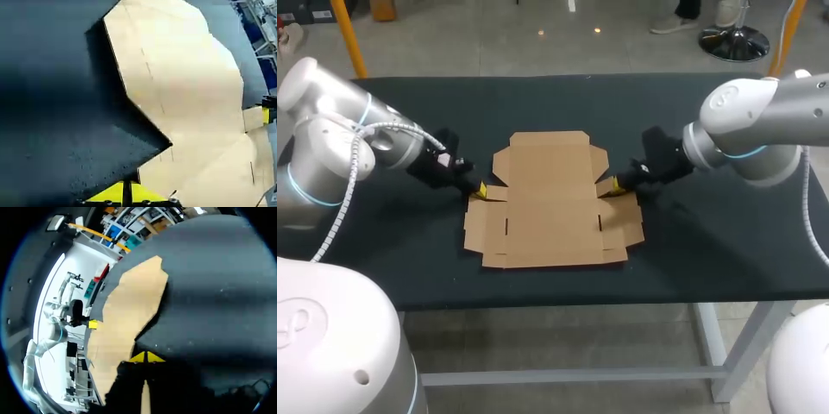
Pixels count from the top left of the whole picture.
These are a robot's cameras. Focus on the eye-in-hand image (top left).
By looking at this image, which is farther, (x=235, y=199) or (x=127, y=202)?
(x=235, y=199)

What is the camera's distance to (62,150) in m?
0.09

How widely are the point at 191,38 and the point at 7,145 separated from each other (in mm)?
220

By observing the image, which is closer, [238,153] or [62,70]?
[62,70]

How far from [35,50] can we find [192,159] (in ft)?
0.48

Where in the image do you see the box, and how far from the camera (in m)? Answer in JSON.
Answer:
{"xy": [189, 83], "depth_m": 0.183}

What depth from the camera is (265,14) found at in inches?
134.74

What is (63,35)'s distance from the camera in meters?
0.11

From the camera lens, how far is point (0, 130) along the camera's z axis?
2.85 inches

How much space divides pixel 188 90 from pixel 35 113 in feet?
0.45

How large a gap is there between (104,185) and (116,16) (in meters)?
0.13

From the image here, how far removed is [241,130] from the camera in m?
0.25

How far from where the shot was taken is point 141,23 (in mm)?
162

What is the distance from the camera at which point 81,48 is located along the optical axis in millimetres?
118

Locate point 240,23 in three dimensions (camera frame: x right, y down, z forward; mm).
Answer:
(413, -326, 628)

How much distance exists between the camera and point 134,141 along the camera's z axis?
12.4 cm

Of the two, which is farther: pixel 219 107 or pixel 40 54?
pixel 219 107

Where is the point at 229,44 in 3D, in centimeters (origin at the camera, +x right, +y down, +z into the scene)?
(19.9, -13.2, 36.4)
